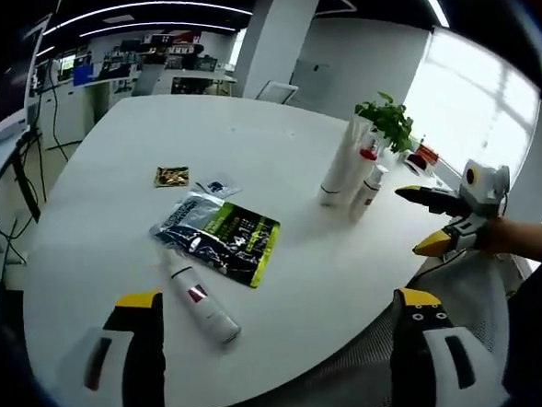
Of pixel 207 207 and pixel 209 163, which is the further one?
pixel 209 163

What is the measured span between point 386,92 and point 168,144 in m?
2.805

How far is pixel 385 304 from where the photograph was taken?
23.0 cm

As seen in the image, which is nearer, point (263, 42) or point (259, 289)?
point (259, 289)

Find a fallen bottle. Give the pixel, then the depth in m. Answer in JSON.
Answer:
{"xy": [201, 302], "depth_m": 0.157}

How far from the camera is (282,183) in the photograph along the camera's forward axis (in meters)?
0.408

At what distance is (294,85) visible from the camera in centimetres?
334.6

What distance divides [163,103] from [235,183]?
65.9 cm

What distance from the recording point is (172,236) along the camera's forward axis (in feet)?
0.762

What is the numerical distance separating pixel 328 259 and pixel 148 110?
0.780 m

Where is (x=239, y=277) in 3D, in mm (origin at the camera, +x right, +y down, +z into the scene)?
(-38, 88, 219)

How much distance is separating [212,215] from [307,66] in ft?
12.551

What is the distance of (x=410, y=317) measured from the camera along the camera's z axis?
0.064 meters

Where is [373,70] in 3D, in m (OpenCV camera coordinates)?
(1.467, -1.955, 2.061)

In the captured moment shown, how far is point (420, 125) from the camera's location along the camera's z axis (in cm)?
178.3

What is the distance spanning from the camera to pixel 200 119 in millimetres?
599

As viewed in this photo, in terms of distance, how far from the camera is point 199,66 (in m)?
2.827

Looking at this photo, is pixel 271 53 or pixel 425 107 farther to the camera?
pixel 271 53
